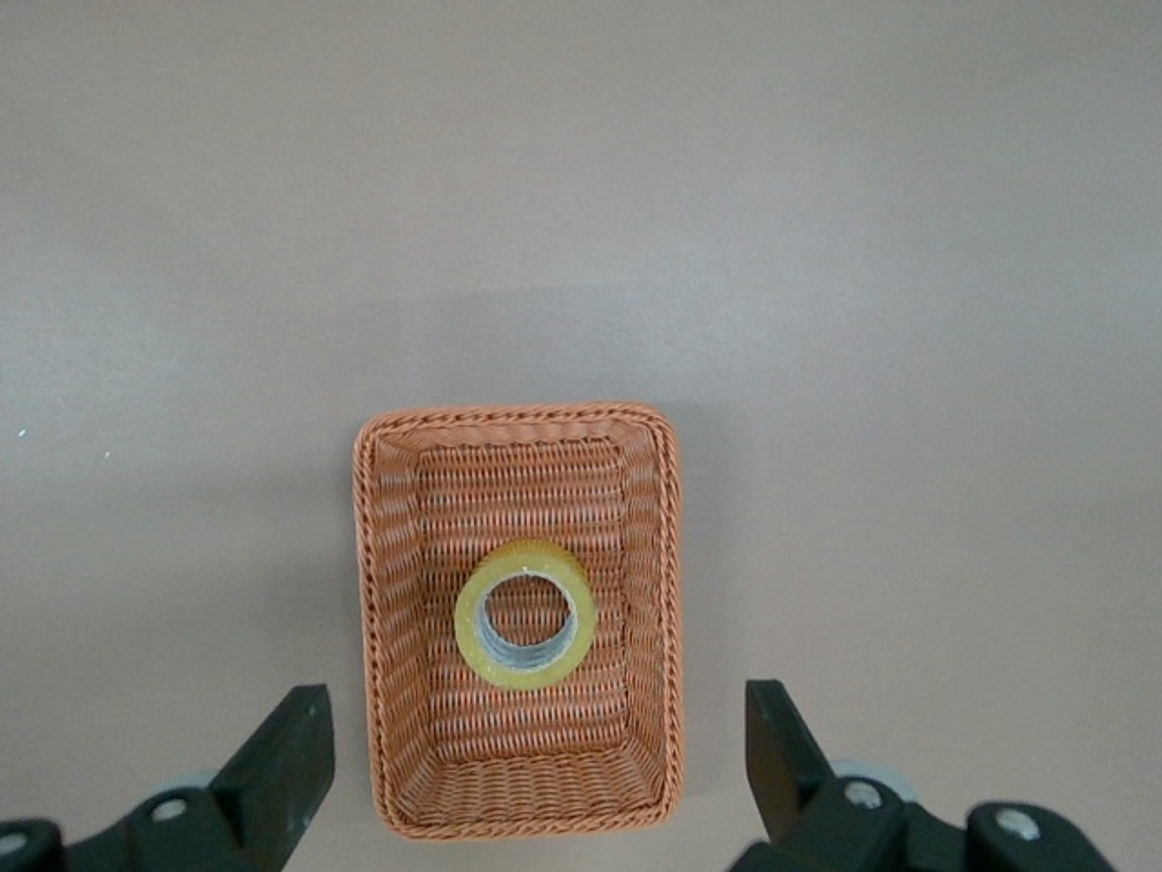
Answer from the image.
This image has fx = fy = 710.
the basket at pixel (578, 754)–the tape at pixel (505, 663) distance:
114 mm
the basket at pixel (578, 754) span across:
240 mm
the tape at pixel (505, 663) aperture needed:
108 mm
